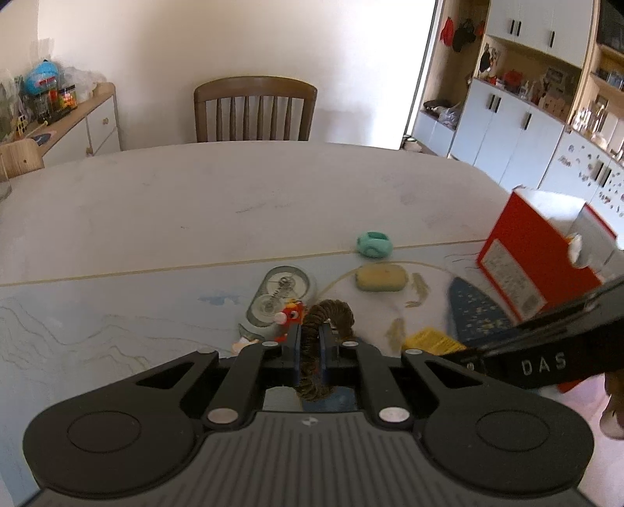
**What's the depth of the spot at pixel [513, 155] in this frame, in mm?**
The spot at pixel [513, 155] is at a depth of 1729 mm.

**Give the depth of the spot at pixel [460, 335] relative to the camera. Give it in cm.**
Measured from the camera, the spot at pixel [460, 335] is 24.4 cm away.

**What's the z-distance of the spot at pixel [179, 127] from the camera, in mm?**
Looking through the camera, the spot at pixel [179, 127] is about 986 mm away.

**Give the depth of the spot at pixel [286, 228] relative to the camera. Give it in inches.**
From where the picture was taken, the spot at pixel [286, 228] is about 12.6 in away.

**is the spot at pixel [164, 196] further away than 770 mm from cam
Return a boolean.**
False

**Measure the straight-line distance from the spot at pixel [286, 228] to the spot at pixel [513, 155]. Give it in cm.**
Straight-line distance, the spot at pixel [286, 228] to the spot at pixel [513, 155]: 225.3 cm.

